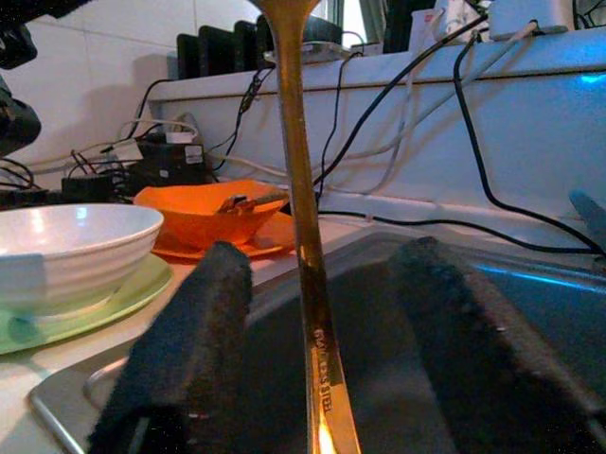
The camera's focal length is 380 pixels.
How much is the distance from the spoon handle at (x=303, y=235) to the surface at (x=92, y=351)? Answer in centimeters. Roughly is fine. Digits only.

23

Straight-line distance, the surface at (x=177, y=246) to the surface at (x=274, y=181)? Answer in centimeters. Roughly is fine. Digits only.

28

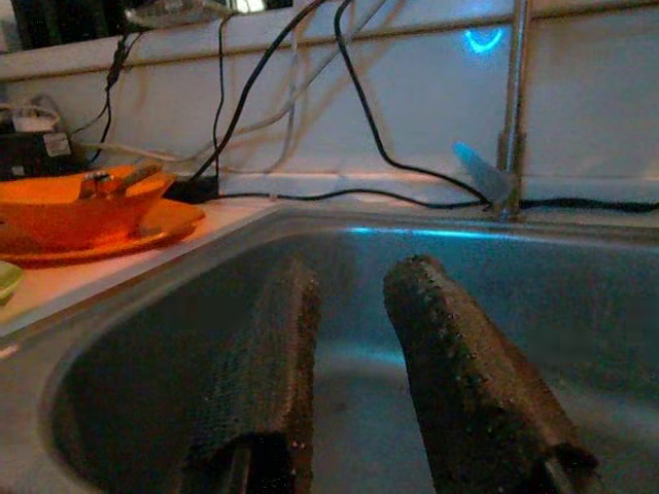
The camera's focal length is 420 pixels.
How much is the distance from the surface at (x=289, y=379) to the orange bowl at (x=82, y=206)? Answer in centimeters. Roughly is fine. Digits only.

37

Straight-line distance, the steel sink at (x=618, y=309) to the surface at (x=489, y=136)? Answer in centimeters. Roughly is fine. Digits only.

21

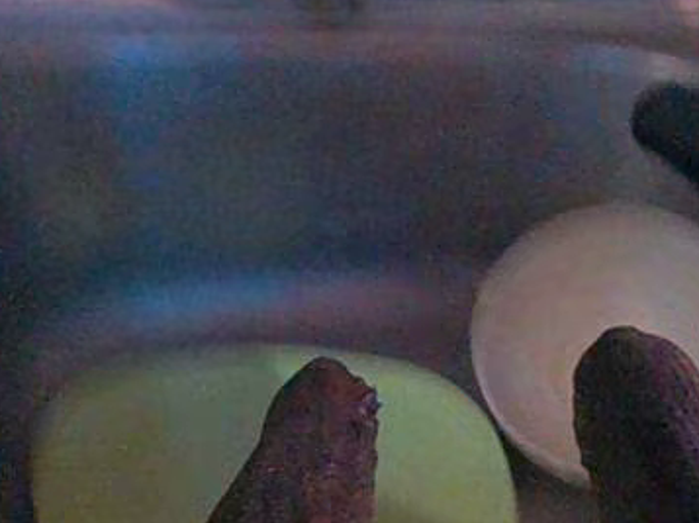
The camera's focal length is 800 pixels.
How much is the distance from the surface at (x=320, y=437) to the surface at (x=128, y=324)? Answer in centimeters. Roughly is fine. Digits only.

40

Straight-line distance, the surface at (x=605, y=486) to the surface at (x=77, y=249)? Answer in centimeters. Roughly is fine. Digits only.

41

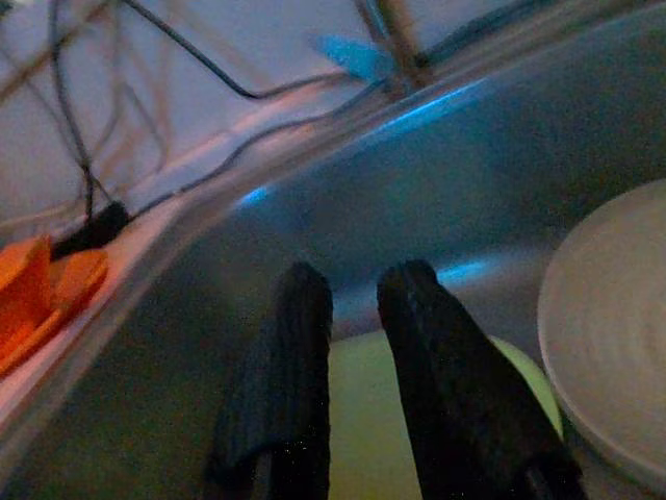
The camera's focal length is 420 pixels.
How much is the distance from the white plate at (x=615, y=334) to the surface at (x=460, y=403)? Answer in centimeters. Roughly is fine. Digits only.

27

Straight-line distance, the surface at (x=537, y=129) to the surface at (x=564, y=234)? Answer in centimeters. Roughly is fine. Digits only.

9

